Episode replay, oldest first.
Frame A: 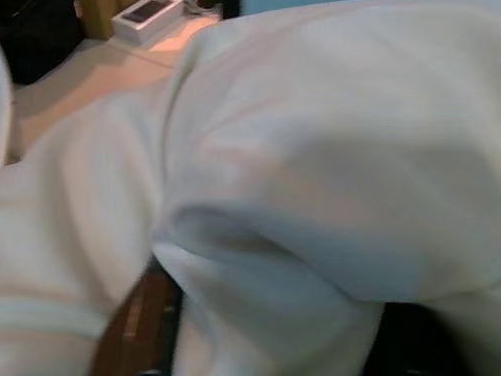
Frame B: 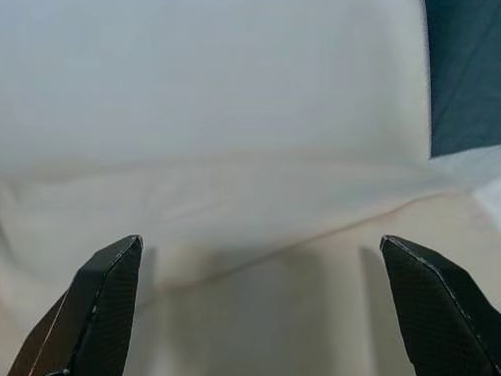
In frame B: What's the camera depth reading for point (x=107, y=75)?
0.215m.
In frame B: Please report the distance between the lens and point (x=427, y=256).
0.099m.
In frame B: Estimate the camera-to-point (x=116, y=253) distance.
0.097m.
